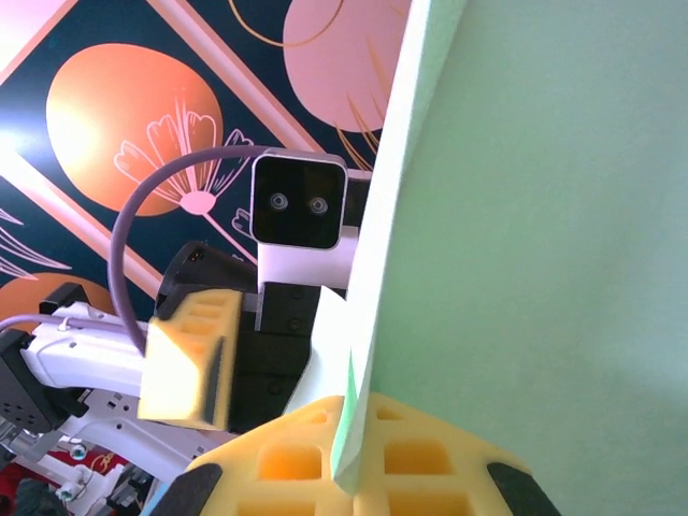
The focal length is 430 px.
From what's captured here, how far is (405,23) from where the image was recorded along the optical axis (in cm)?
68.7

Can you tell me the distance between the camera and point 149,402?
0.14m

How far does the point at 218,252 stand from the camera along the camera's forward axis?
11.39 inches

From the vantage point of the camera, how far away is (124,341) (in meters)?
0.34

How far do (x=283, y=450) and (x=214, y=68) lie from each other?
26.20 inches

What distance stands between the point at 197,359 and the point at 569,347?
4.67 inches

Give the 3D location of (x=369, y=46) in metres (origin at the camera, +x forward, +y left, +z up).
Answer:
(0.686, -0.042, 0.350)

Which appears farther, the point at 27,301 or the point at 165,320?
the point at 27,301

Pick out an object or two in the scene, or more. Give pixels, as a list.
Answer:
- paper [538,215]

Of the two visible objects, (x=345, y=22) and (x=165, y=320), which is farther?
(x=345, y=22)

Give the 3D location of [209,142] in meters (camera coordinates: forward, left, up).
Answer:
(0.649, 0.206, 0.184)

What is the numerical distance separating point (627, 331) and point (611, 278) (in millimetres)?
19

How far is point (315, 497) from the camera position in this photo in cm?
5.7

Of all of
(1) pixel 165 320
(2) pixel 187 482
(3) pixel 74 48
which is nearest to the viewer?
(2) pixel 187 482

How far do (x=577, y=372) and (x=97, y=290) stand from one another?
713mm

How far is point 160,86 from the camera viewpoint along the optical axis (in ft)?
2.01

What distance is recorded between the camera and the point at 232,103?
0.65m

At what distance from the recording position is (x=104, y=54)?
0.59 meters
